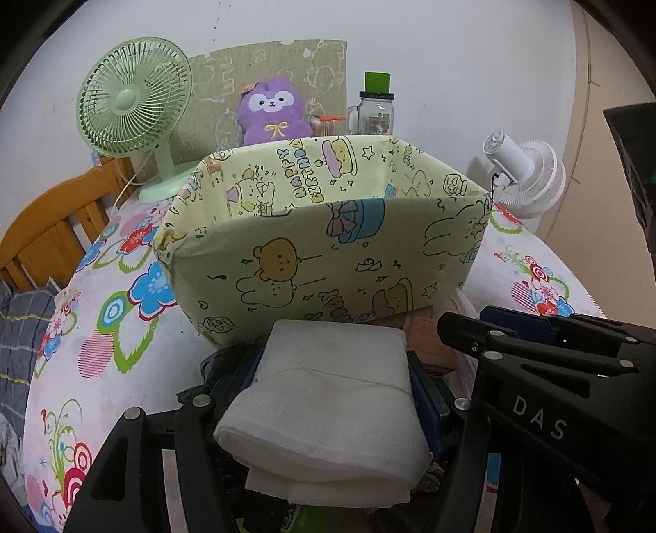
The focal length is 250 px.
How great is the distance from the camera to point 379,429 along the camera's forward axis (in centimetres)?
6.3

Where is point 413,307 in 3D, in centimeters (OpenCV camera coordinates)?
(6.1, 1.6, 18.0)

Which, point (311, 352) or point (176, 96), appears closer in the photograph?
point (311, 352)

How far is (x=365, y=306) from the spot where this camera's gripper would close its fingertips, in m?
0.04

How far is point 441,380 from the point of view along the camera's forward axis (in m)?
0.08

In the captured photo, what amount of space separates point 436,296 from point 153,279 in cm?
27.4

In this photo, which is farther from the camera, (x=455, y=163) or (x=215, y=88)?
(x=455, y=163)

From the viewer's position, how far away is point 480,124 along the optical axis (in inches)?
22.98

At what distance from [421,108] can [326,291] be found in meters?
0.68

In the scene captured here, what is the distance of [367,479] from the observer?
0.06 m

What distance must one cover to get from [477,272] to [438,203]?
0.457 feet

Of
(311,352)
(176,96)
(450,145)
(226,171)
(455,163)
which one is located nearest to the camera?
(311,352)

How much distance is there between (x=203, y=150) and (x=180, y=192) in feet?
1.60

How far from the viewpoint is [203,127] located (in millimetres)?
449

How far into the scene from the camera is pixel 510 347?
7.2 cm

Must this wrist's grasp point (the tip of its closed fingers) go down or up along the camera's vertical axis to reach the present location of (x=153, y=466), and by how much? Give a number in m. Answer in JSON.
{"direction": "down", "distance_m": 0.018}

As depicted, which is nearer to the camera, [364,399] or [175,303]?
[364,399]

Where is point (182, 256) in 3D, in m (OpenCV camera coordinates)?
(-0.065, -0.013, 0.096)

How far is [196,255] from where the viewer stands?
0.324 feet

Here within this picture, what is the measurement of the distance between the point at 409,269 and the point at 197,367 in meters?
0.16

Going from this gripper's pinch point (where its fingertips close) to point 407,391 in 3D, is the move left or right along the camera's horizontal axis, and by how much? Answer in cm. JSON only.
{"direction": "right", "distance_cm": 2.7}

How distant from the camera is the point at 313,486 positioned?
55mm

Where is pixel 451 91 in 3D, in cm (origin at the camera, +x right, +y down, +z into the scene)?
(34.8, -56.2, 50.1)

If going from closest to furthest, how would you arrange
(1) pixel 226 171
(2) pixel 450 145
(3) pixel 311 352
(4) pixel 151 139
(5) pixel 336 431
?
1. (5) pixel 336 431
2. (3) pixel 311 352
3. (1) pixel 226 171
4. (4) pixel 151 139
5. (2) pixel 450 145

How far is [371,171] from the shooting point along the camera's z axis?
0.796 feet

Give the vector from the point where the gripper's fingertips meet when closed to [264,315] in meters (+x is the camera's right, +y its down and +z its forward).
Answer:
(-0.037, -0.018, 0.009)

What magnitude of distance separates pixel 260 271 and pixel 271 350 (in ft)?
0.12
